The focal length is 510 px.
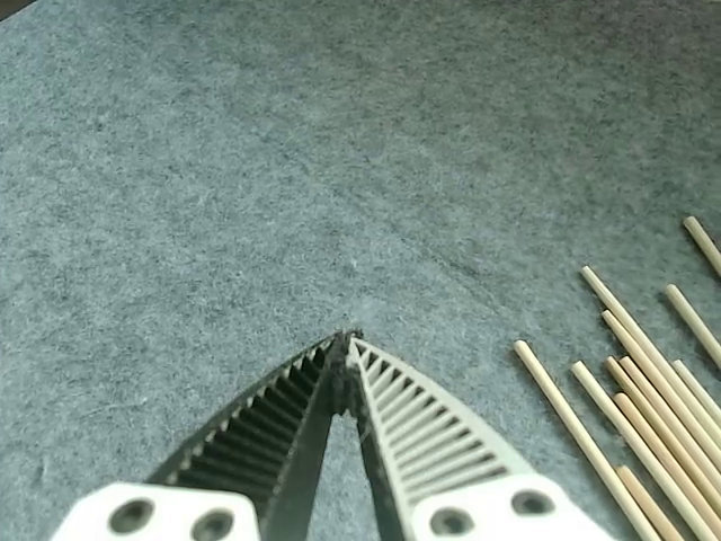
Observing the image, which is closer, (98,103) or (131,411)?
(131,411)

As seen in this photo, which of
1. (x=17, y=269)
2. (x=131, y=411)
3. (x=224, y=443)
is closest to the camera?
(x=224, y=443)

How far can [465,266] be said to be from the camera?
0.249 metres

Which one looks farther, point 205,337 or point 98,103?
point 98,103

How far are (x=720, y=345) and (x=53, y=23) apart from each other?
42.6 centimetres

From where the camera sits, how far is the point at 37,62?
0.316 m

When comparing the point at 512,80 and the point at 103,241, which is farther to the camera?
the point at 512,80

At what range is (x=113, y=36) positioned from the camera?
329 millimetres

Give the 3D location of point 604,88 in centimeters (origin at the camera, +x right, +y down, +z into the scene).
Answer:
(14.9, -11.2, 31.2)

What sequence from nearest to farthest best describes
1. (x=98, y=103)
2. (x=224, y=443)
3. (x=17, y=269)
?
(x=224, y=443), (x=17, y=269), (x=98, y=103)

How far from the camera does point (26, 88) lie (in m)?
0.305

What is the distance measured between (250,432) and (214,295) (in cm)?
15.4

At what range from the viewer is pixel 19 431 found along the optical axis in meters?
0.208

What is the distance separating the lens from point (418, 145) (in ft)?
0.944

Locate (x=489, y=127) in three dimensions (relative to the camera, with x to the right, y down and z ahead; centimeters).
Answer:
(7.5, -8.3, 29.5)

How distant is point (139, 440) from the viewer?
0.208 m

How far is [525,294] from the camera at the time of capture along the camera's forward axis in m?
0.242

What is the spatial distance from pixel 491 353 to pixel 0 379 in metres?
0.214

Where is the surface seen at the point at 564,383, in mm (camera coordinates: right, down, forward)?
(89, 49, 221)

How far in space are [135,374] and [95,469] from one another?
0.129 feet

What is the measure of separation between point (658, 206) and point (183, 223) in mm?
247

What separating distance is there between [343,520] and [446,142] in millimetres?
201

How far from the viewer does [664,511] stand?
0.197m
